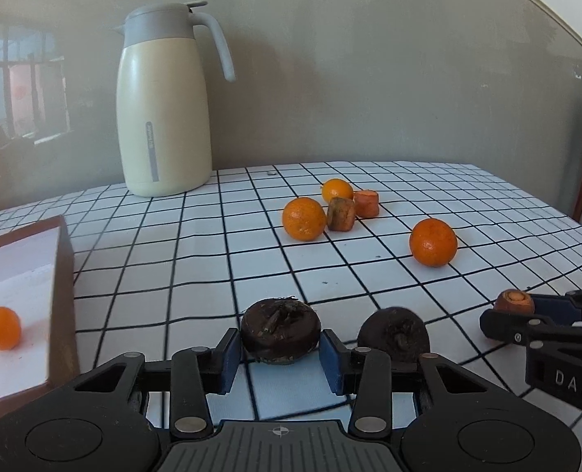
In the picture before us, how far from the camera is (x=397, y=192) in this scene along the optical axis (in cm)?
42.1

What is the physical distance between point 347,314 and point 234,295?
82 millimetres

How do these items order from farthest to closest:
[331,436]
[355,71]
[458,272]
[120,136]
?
[355,71]
[120,136]
[458,272]
[331,436]

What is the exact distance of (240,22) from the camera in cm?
42.8

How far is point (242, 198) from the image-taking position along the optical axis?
1.277 ft

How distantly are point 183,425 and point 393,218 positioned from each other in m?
0.328

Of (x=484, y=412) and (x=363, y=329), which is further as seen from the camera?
(x=363, y=329)

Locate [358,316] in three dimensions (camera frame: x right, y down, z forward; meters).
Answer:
(0.046, 0.054, 0.199)

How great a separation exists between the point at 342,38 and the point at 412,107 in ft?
0.671

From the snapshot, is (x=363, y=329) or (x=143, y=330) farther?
(x=143, y=330)

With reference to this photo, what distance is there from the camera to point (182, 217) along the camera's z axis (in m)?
0.339

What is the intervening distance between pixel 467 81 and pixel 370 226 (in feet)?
1.772

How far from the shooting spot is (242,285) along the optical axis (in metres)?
0.229

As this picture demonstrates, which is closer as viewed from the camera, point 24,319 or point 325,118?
point 24,319

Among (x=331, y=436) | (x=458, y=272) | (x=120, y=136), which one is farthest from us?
(x=120, y=136)

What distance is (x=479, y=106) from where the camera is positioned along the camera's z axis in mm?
595

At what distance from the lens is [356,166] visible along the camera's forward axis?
0.538m

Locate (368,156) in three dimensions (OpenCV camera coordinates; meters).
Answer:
(0.156, -0.162, 0.592)

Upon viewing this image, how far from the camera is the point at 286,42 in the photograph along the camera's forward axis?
462 mm

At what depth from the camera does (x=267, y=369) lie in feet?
0.523

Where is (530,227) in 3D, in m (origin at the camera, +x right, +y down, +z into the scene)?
(0.345, -0.022, 0.342)

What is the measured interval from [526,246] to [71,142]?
0.720 m

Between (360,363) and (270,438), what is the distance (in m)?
0.055
